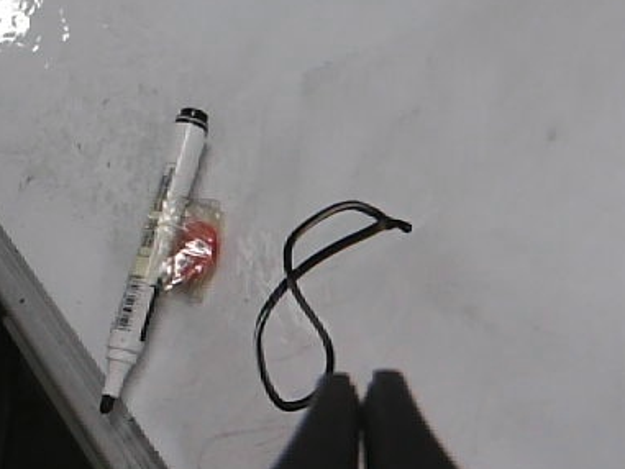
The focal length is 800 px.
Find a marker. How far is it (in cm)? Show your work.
Pixel: (135, 314)
Edge pixels: (105, 413), (196, 108)
Size in pixels = √((196 - 105)² + (413 - 108)²) = 318 px
True size ≈ 14.6 cm
Depth = focal length · true size / size in pixels = 800 · 14.6 / 318 = 36.7 cm
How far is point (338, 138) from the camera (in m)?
0.363
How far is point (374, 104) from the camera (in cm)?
36.3
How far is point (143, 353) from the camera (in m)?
0.359
